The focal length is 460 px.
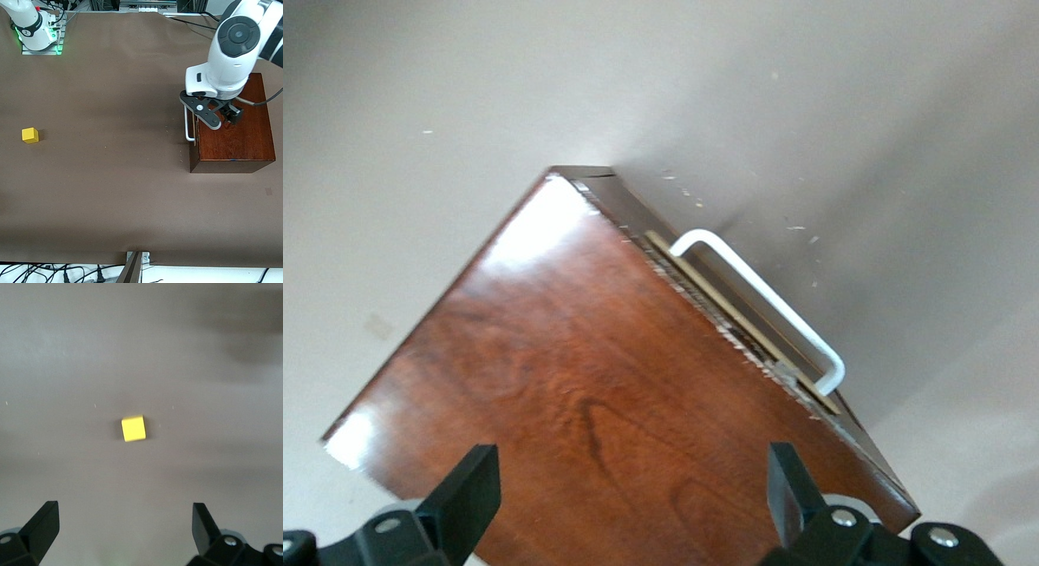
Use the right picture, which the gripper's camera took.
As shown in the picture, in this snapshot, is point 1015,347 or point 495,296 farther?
point 1015,347

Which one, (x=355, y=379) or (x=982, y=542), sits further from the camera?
(x=355, y=379)

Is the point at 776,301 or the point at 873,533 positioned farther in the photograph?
the point at 776,301

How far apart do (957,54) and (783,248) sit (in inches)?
9.50

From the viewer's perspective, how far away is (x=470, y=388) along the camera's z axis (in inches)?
12.02

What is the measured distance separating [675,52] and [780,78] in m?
0.104

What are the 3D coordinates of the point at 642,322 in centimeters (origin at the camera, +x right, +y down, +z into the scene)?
(-1.4, 2.2, 28.9)

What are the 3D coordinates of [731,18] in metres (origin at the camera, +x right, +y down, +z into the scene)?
(0.063, -0.256, 0.431)

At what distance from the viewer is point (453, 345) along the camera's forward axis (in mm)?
298

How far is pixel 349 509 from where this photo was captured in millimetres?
591

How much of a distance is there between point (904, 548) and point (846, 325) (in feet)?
1.395

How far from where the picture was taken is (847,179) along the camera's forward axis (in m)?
0.462

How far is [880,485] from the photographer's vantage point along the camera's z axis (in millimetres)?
312

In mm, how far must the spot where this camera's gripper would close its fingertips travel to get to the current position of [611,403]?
143

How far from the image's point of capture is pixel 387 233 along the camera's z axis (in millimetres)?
497

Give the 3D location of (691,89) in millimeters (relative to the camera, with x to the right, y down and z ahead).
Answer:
(26, -196, 447)

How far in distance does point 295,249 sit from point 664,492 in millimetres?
488

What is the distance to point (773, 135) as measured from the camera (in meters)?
0.455

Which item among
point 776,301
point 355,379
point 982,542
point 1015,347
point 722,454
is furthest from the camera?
point 355,379

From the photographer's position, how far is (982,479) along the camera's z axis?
1.766 feet

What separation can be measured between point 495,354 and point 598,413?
0.253 ft

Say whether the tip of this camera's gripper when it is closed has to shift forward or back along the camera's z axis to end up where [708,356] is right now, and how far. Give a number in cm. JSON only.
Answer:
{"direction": "forward", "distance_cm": 12.9}

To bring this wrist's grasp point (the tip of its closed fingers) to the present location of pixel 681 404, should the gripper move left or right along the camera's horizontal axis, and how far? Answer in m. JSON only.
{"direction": "right", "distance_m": 0.022}

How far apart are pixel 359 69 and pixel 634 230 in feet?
1.235

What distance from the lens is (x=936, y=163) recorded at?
454mm

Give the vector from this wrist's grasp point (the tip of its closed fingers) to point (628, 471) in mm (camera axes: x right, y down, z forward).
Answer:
(-15, 65, 152)

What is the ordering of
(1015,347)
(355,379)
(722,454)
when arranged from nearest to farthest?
1. (722,454)
2. (1015,347)
3. (355,379)
